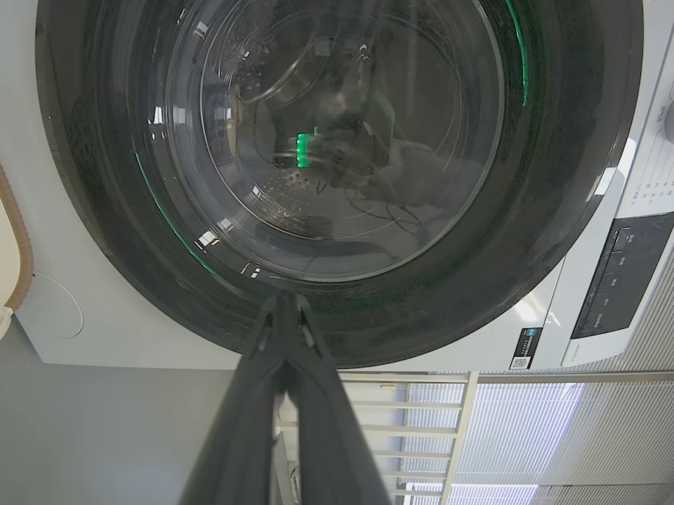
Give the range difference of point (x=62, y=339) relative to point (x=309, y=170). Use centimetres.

8.2

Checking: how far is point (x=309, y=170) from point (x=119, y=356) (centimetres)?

35.3

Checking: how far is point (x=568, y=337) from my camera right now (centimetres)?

41.3

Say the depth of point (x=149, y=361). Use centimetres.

42.3

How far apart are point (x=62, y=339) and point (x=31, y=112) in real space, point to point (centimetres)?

29.7

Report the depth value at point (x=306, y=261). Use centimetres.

34.8

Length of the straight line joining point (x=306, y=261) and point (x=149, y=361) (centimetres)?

26.5

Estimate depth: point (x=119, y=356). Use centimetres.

42.1

